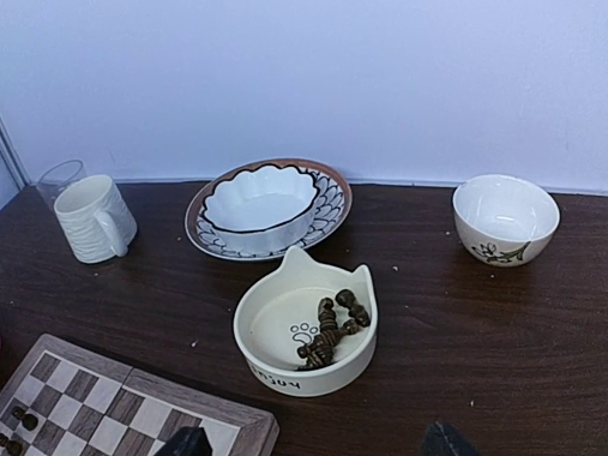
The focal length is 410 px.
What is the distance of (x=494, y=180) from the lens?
429 mm

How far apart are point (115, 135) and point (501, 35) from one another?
620 mm

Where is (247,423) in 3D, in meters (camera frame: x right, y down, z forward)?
(-0.044, 0.151, 0.289)

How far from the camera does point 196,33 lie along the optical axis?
20.12 inches

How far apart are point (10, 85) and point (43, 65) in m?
0.13

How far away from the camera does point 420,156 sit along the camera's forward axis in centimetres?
55.2

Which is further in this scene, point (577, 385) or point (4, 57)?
point (4, 57)

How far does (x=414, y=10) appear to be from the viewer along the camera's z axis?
1.415 ft

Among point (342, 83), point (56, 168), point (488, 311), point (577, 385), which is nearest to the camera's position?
point (577, 385)

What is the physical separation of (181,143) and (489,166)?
47.5 centimetres

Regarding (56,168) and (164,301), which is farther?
(56,168)

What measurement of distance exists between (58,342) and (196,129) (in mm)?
377

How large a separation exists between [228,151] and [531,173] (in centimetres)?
45.9

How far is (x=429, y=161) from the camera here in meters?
0.55

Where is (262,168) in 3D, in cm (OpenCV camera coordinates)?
(-5.5, -7.8, 52.9)

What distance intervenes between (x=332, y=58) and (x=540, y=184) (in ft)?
1.14

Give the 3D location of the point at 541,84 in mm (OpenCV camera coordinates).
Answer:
(306, -186, 442)

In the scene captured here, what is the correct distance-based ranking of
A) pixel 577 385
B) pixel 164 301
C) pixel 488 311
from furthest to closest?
pixel 164 301 > pixel 488 311 > pixel 577 385

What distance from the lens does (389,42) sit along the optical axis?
0.47 metres

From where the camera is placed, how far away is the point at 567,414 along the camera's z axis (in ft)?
0.87

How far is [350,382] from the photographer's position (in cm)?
33.2

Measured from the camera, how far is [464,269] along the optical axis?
0.41 metres

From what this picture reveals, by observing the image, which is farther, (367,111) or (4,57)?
(4,57)
